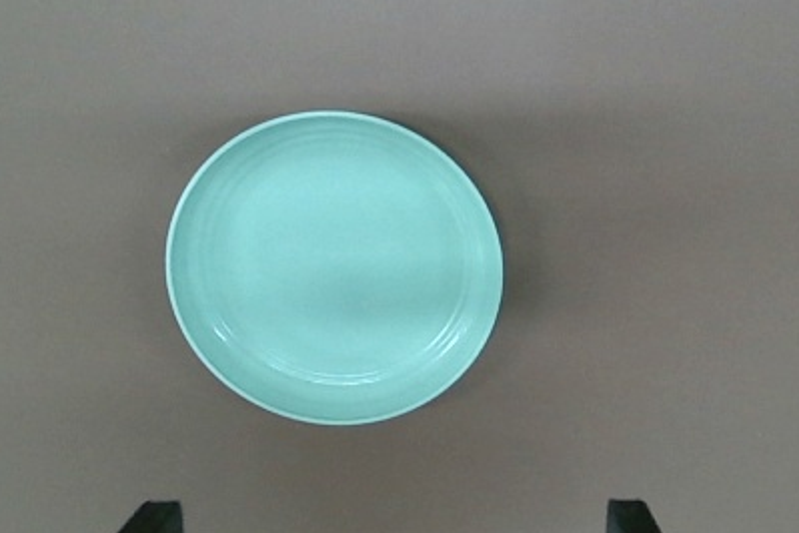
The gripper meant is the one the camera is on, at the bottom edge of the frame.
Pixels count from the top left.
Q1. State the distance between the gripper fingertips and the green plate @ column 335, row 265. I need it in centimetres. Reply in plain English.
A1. The gap is 32.1 centimetres.

